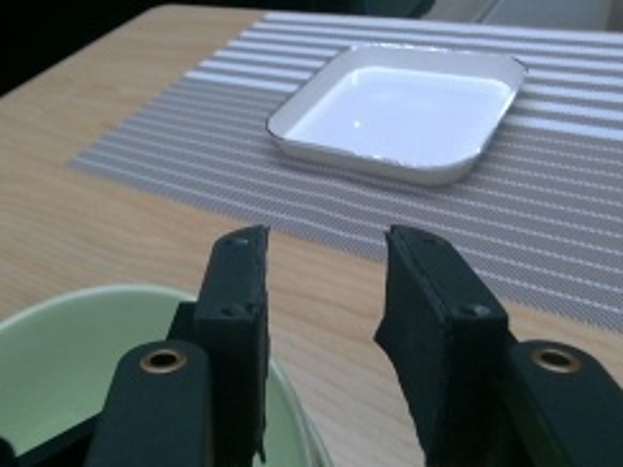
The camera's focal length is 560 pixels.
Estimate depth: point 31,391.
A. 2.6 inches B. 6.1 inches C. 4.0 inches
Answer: B
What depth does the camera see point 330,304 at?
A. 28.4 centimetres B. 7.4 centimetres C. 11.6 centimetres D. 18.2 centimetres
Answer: A
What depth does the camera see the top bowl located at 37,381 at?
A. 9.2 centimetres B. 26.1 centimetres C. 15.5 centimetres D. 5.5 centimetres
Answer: C
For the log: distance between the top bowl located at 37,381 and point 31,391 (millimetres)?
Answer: 3 millimetres.
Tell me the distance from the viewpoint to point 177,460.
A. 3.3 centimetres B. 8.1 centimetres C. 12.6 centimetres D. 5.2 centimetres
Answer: D
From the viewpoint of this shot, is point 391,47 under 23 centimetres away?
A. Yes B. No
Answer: B
